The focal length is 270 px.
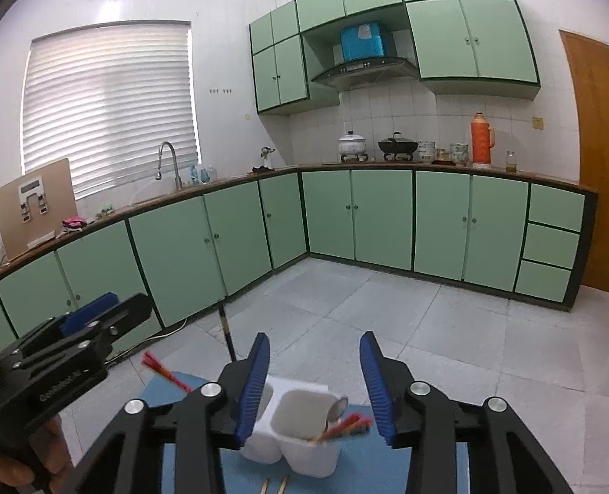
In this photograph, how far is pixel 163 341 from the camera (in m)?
1.345

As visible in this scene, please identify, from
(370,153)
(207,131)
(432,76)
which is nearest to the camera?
(432,76)

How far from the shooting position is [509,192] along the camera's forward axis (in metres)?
1.138

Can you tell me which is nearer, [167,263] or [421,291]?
[167,263]

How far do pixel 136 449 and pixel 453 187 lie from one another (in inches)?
65.27

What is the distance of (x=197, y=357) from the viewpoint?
3.958 ft

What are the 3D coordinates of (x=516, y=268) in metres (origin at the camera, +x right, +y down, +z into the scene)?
(1.260, 0.096, 1.222)

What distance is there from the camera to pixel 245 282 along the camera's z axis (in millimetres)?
1808

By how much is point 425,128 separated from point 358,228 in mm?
1000

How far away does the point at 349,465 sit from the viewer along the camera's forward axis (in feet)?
0.855

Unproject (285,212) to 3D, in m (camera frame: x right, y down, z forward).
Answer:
(-0.146, -0.265, 2.050)

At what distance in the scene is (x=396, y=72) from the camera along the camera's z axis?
1.569 meters

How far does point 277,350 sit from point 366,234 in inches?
41.82

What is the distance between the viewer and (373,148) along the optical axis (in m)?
2.169

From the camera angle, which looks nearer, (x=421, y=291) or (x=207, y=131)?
(x=421, y=291)

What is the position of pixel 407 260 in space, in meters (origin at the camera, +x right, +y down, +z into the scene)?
(0.705, 0.087, 1.734)

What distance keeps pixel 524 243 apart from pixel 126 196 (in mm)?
2556

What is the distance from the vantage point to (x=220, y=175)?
2.123 metres

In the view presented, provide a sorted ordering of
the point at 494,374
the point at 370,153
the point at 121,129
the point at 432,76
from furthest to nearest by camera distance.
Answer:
the point at 370,153 > the point at 121,129 > the point at 432,76 > the point at 494,374

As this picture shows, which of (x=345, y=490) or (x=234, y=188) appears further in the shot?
(x=234, y=188)

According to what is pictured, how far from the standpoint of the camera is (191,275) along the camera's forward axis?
1.482 meters

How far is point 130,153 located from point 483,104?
2.559m

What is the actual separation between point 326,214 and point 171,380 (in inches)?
74.99
